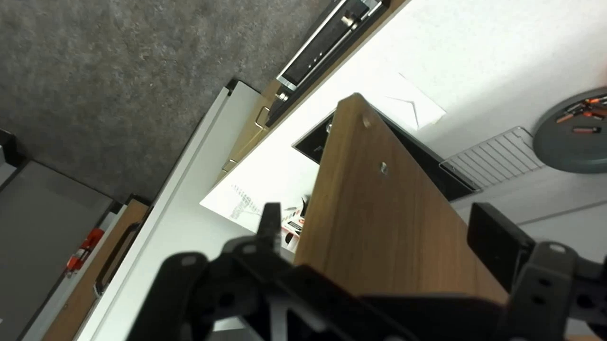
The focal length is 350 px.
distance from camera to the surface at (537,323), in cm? 7.5 cm.
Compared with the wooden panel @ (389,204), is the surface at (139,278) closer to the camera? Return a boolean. False
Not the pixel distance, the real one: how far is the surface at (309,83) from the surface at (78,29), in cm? 223.3 cm.
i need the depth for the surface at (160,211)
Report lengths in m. 1.601 m.
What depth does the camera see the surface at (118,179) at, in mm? 4198 mm.
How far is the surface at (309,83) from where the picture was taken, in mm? 1087 mm.
